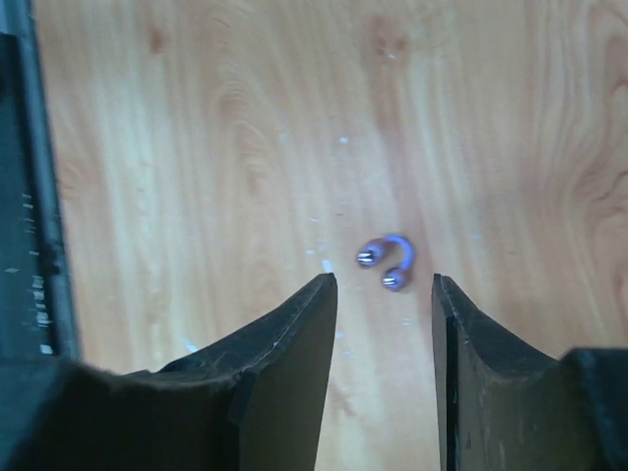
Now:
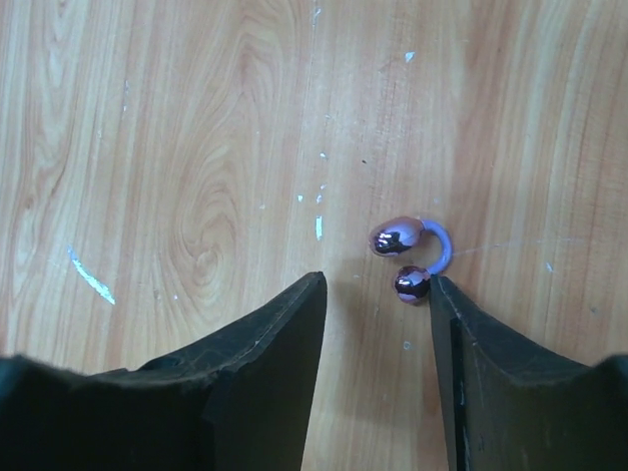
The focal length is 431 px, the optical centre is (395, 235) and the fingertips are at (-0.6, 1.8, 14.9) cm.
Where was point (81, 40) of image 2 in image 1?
[157, 207]
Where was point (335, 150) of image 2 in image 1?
[319, 214]
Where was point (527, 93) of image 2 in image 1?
[420, 133]
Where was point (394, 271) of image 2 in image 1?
[379, 276]
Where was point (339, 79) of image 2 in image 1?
[308, 170]
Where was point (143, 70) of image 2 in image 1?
[196, 210]
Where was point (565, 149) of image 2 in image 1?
[455, 160]
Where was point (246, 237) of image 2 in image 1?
[286, 289]
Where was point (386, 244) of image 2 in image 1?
[368, 260]
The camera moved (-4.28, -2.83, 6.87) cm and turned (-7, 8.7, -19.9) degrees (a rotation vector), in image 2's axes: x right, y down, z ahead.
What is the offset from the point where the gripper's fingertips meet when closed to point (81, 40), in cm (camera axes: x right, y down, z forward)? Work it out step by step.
Same point in image 1: (157, 207)
Lens distortion: small, but the point shifts too little to triangulate reliably
Depth ≈ 18.3 cm
Right of the camera ≈ -13.5 cm
Down from the camera ≈ -8.4 cm
Offset = (right, down, depth) - fingertips = (-13.5, -8.4, 18.3) - (-0.6, 1.8, 14.9) = (-12.9, -10.2, 3.4) cm
Between the fingers? no
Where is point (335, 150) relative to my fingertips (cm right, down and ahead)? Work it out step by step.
Same point in image 1: (319, 214)
Lens distortion: small
With the camera's turn undone = (319, 214) rotated by (7, -8.7, 19.9) degrees = (270, 122)
Disparity in x = 270 - 335 = -65 px
Pixels from centre = 270 - 395 = -125 px
Depth = (focal length × move right - pixels from centre × move ahead) / disparity = (431 × (-4.28) - (-125) × 6.87) / (-65) = (-1844.68 - (-858.75)) / (-65) = -985.93 / (-65) = 15.2 cm
Right of the camera = (x - centre x) × depth / focal length = (335 - 395) × 15.2 / 431 = -2.1 cm
Down from the camera = (y - centre y) × depth / focal length = (150 - 235) × 15.2 / 431 = -3.0 cm
Offset = (right, down, depth) - fingertips = (-2.1, -3.0, 15.2) - (-0.6, 1.8, 14.9) = (-1.5, -4.8, 0.3) cm
Between the fingers? no
